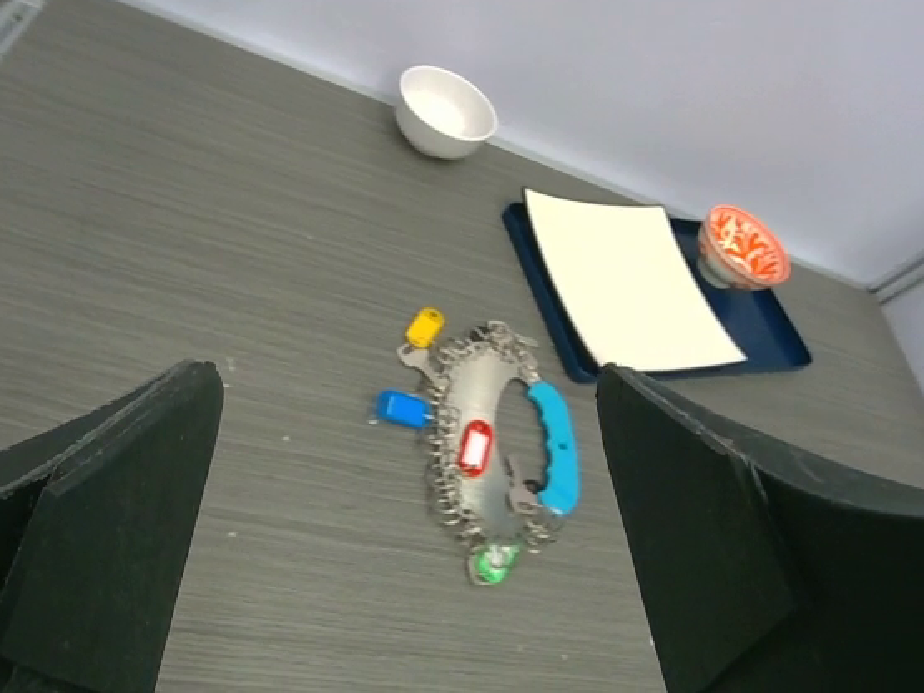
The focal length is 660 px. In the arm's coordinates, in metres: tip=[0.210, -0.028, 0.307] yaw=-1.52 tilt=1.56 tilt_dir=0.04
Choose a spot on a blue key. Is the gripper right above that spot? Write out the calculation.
Blue key: pixel (401, 409)
Going straight down, the gripper lands at: (202, 636)
Offset right in the picture ~ 0.110 m
Offset up in the picture ~ 0.158 m
Picture right, in the arm's axes = (cos(yaw), sin(yaw)) = (cos(-1.52), sin(-1.52)) = (0.051, -0.999)
Picture up, in the arm's axes = (-sin(yaw), cos(yaw)) = (0.999, 0.051)
Move = offset right * picture right + offset up * picture up = 0.110 * (0.051, -0.999) + 0.158 * (0.999, 0.051) = (0.163, -0.102) m
Target = tip + move = (0.210, -0.028) + (0.163, -0.102) = (0.373, -0.130) m
Length of the move = sqrt(0.163**2 + (-0.102)**2) = 0.192 m
Lined up (within 0.02 m)? 0.192 >= 0.02, so no
